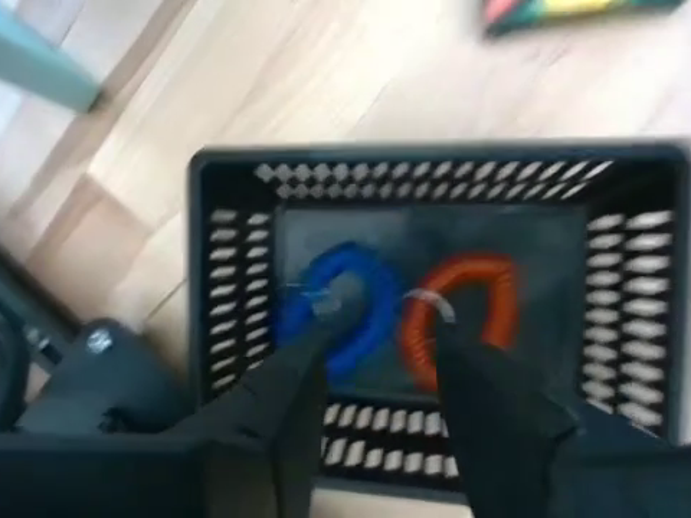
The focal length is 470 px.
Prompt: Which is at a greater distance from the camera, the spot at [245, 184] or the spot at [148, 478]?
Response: the spot at [245, 184]

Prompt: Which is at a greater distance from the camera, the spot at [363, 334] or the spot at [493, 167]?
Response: the spot at [363, 334]

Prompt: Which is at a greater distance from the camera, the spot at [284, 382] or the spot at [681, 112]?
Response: the spot at [681, 112]

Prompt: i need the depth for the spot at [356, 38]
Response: 0.206 metres

